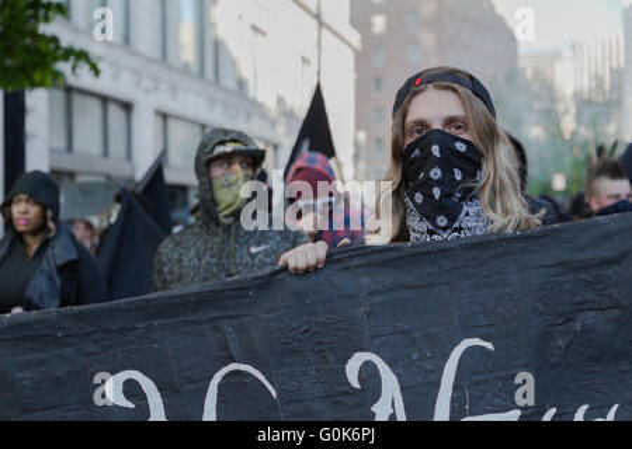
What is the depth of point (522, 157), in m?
3.879
